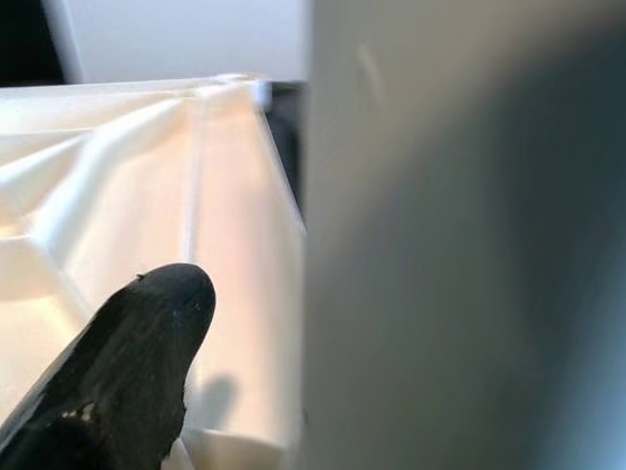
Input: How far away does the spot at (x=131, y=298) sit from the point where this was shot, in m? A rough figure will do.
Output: Looks like 0.08 m.
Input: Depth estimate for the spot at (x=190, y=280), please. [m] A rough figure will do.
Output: The spot at (x=190, y=280) sits about 0.08 m away.
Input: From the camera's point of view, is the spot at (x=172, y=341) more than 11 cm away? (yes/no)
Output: No.
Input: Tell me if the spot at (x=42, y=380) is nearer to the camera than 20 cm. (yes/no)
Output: Yes.
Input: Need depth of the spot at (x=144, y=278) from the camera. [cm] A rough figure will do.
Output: It's 10 cm away.
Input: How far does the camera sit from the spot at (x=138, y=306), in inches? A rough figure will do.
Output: Depth: 3 in.
